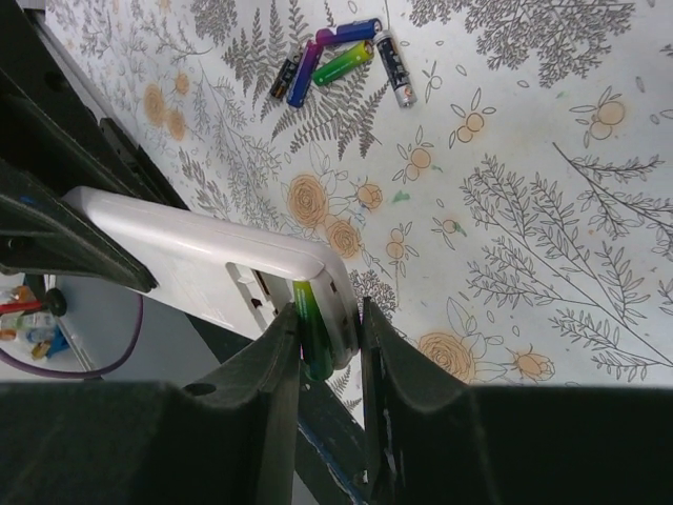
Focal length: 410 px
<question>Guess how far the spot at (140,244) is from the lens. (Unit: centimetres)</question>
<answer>14.6</answer>
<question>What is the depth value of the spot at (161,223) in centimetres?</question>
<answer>14.1</answer>
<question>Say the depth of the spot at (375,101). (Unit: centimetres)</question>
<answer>25.0</answer>
